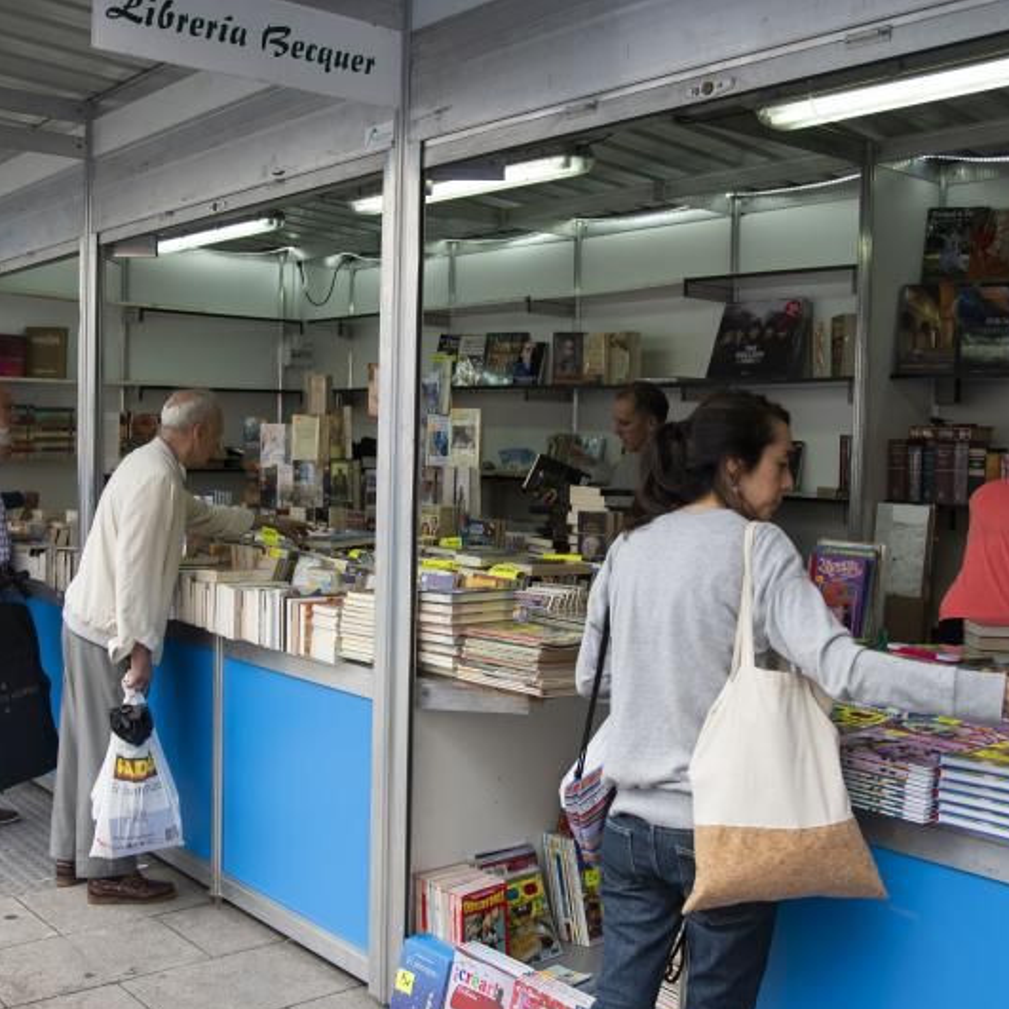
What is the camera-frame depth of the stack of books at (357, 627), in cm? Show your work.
Edges: (359, 590), (356, 663)
True size across the line of sight ≈ 22.7 cm
Size in pixels = √((359 − 356)² + (663 − 590)²) = 73 px
Focal length ≈ 1290 px
Depth = focal length × true size ÷ size in pixels = 1290 × 22.7 ÷ 73 = 401.1 cm
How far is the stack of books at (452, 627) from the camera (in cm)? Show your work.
Edges: (417, 617), (513, 617)
True size across the line of sight ≈ 27.8 cm
Size in pixels = 513 − 417 = 96 px
Depth = focal length × true size ÷ size in pixels = 1290 × 27.8 ÷ 96 = 373.6 cm
